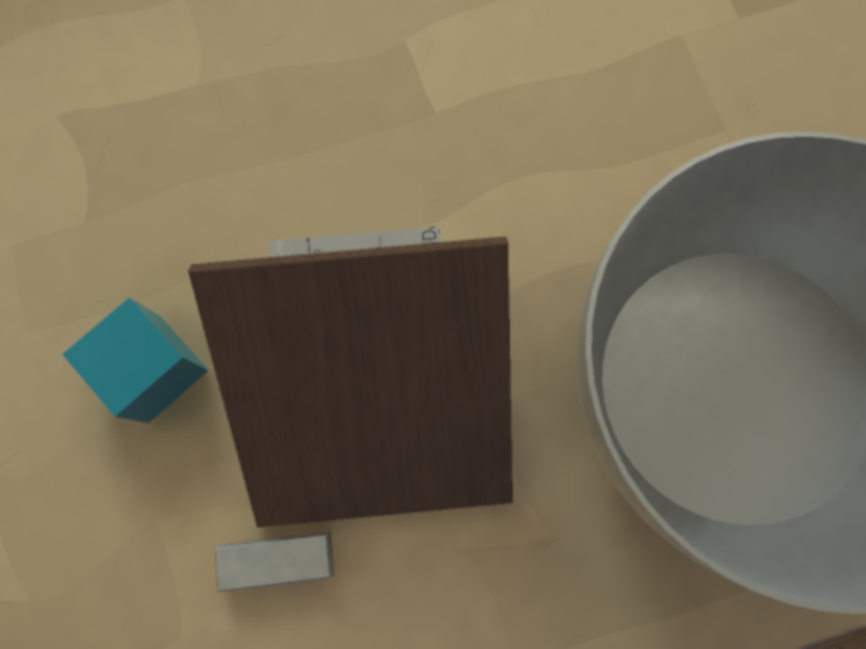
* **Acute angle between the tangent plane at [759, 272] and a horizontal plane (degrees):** 0°
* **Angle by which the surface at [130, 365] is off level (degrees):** 0°
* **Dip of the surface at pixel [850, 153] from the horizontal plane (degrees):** 89°
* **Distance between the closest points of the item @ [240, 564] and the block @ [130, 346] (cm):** 7.2 cm
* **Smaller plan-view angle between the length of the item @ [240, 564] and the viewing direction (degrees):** 83°
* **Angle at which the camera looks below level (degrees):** 78°
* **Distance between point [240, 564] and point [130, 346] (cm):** 11.3 cm
